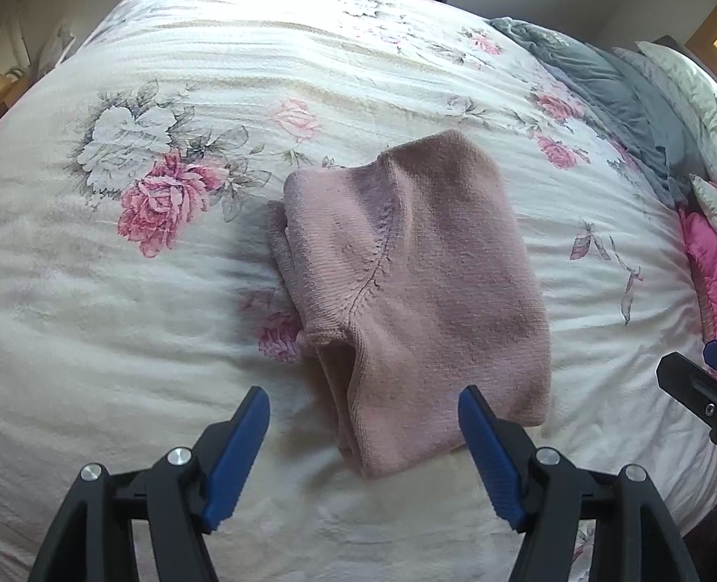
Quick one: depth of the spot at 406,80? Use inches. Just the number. 18.0
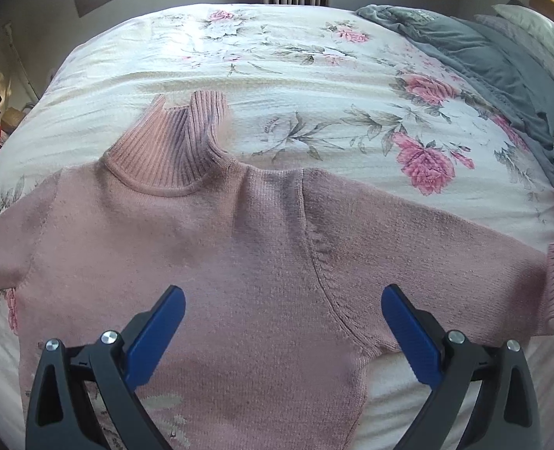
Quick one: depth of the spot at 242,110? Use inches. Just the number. 11.7
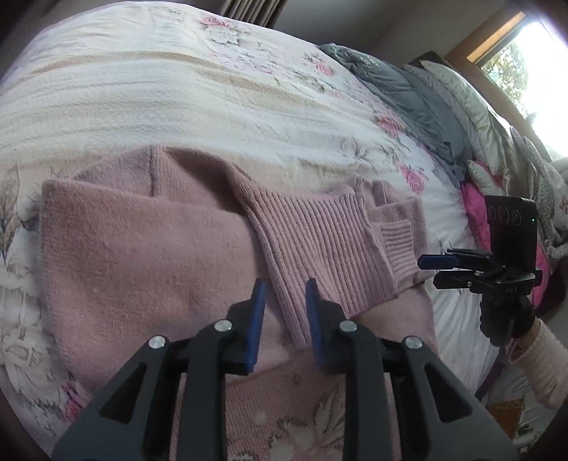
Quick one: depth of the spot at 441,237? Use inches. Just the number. 15.1
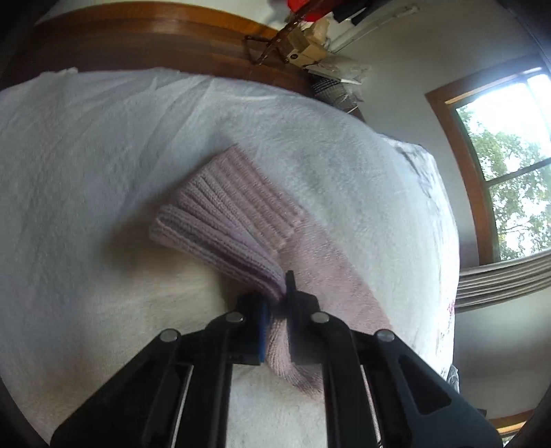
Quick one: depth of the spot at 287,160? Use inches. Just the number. 7.7
